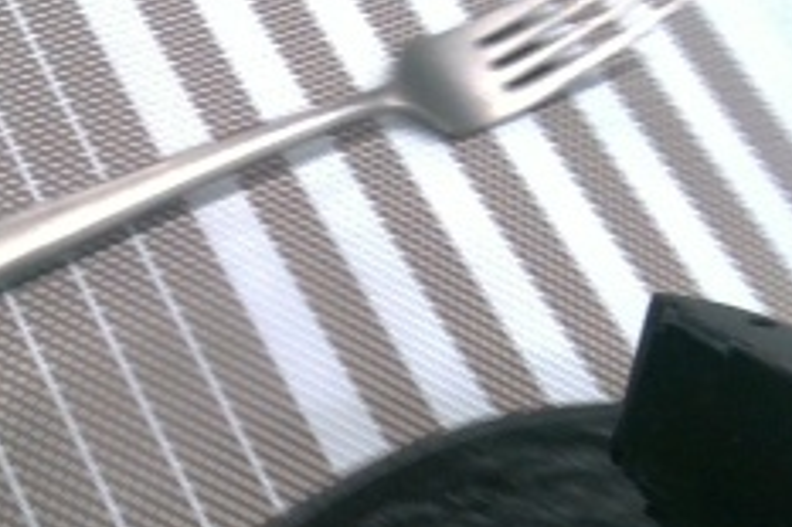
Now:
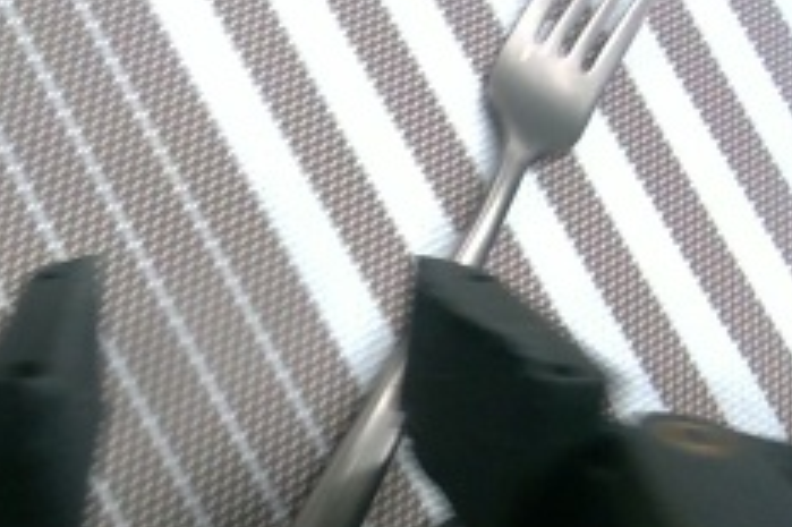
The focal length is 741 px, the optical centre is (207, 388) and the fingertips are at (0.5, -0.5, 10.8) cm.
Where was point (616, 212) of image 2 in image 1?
[540, 190]
